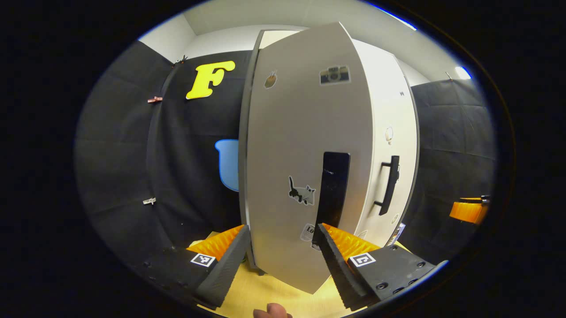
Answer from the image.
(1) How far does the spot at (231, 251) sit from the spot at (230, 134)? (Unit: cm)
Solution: 71.0 cm.
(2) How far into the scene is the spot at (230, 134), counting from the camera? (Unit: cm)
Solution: 70.9 cm.
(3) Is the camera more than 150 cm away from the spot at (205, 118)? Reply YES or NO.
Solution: NO.
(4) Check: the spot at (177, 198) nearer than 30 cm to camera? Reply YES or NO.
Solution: NO.
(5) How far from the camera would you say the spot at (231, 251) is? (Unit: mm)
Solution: 87 mm.
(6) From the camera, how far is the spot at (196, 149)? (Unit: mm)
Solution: 686 mm.
